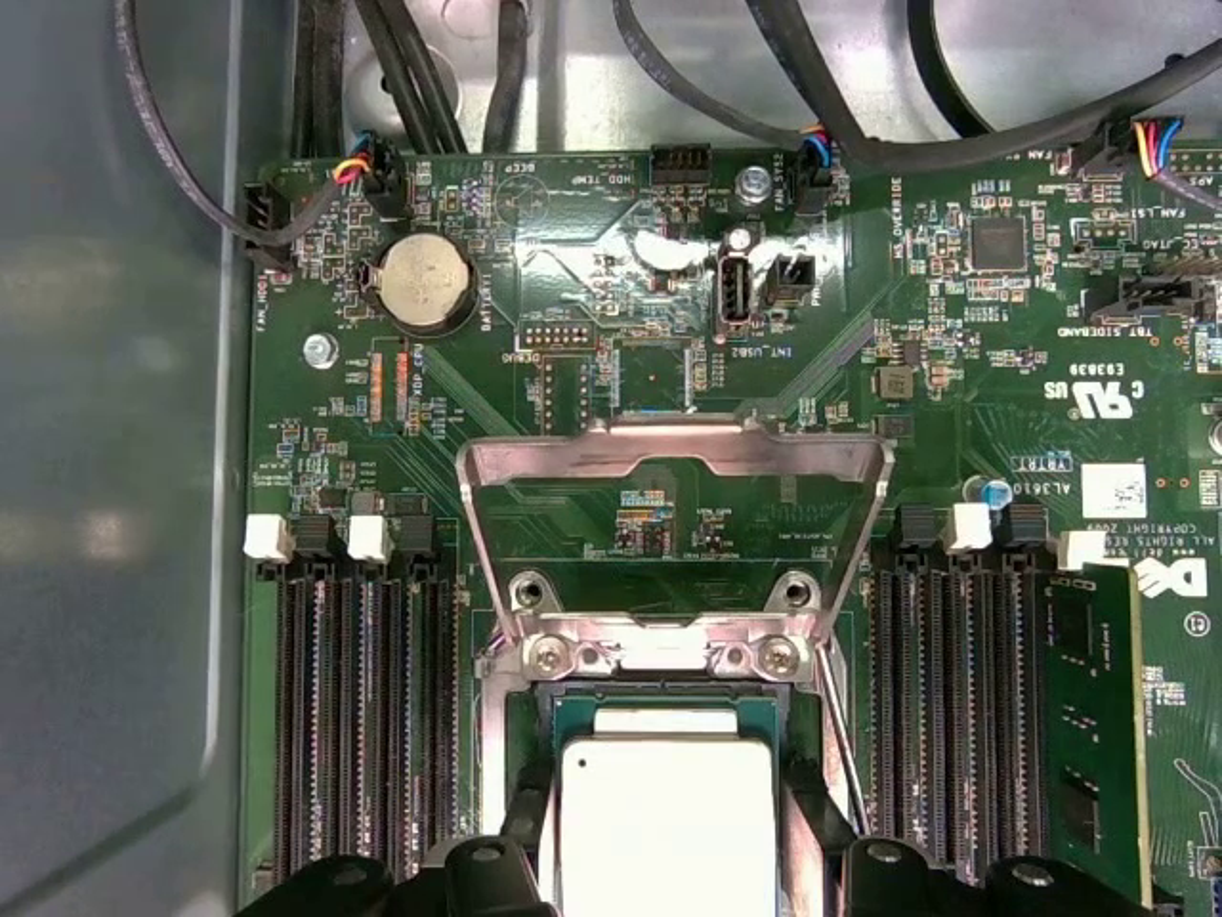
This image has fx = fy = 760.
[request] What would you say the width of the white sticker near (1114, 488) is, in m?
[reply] about 0.013 m
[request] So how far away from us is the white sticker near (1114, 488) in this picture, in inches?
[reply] about 6.2 in
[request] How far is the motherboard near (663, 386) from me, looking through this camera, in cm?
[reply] about 16.2 cm
